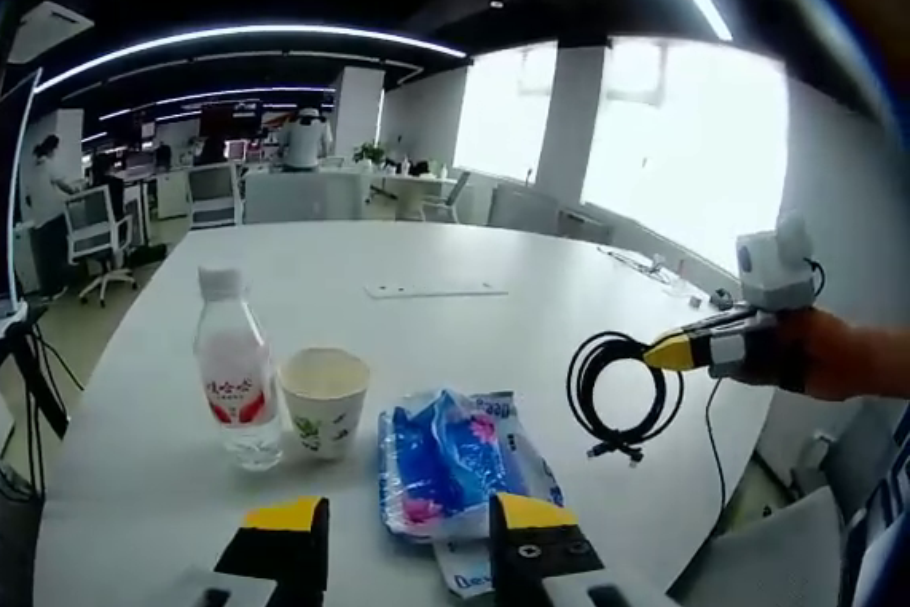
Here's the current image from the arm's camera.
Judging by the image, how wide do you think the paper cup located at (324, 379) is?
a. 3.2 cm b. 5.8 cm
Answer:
b
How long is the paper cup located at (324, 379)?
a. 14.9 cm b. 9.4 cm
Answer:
b
